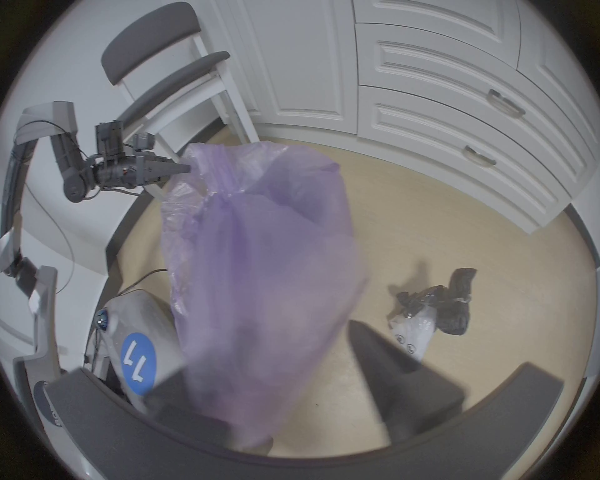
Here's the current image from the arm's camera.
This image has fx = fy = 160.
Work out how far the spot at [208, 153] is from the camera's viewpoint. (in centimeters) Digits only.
22.1

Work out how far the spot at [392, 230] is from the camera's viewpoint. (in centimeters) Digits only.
41.3

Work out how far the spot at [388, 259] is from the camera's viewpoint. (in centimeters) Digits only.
38.1

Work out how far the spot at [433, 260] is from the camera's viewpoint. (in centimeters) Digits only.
35.2

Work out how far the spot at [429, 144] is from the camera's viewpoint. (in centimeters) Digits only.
36.7

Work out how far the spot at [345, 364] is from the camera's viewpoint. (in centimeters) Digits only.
29.7

